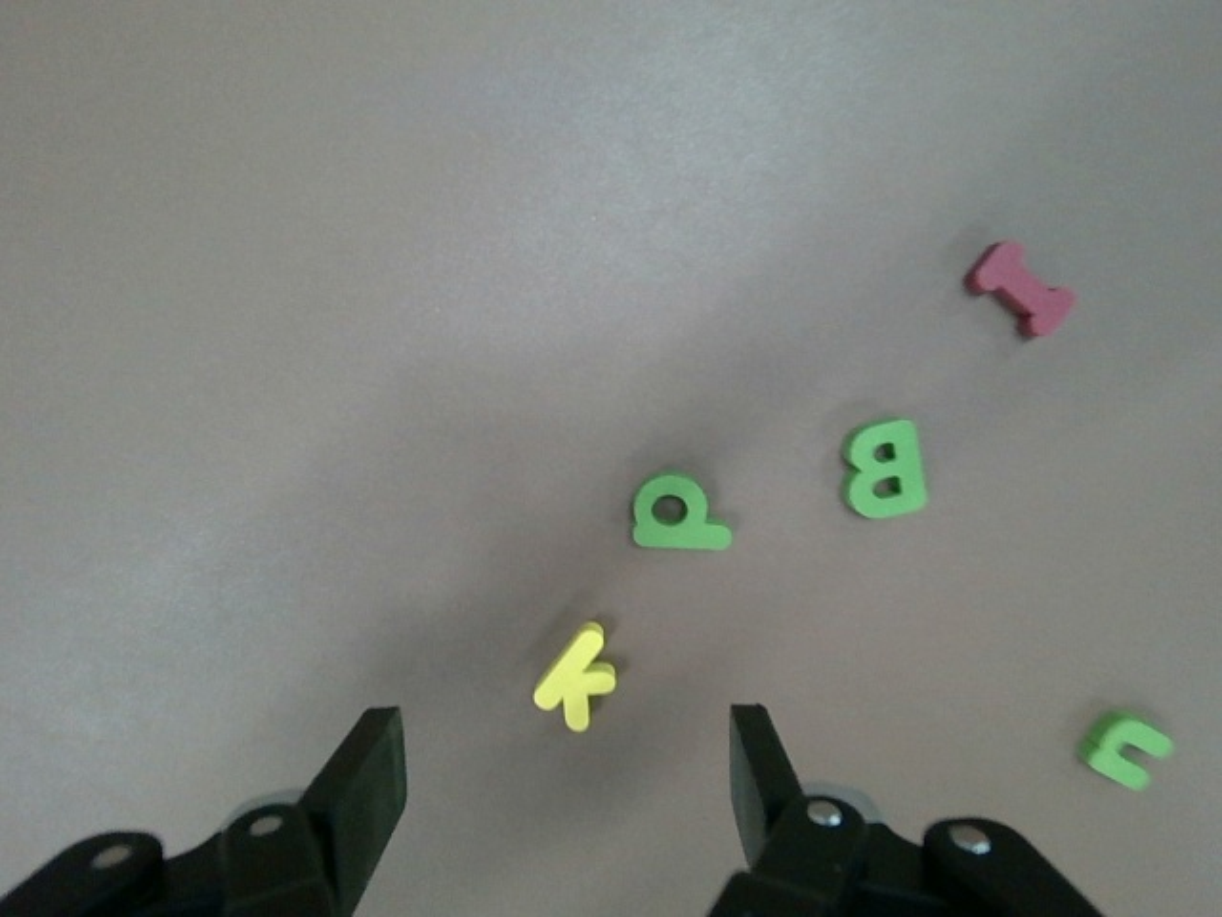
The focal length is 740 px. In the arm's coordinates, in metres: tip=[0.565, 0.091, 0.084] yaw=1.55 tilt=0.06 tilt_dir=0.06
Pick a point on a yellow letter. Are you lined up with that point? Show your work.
Yellow letter: at (573, 675)
Where the gripper would land: (579, 592)
Offset right in the image ≈ -0.002 m
Offset up in the image ≈ -0.027 m
Image right, in the arm's axes = (cos(yaw), sin(yaw)) = (cos(1.55), sin(1.55)) = (0.021, 1.000)
Image up, in the arm's axes = (-sin(yaw), cos(yaw)) = (-1.000, 0.021)
Move = offset right * image right + offset up * image up = -0.002 * (0.021, 1.000) + (-0.027) * (-1.000, 0.021) = (0.027, -0.003) m
New position = tip + move = (0.565, 0.091) + (0.027, -0.003) = (0.592, 0.088) m
Length of the move = sqrt(0.027^2 + (-0.003)^2) = 0.027 m
Lined up (within 0.02 m)? 0.027 >= 0.02, so no
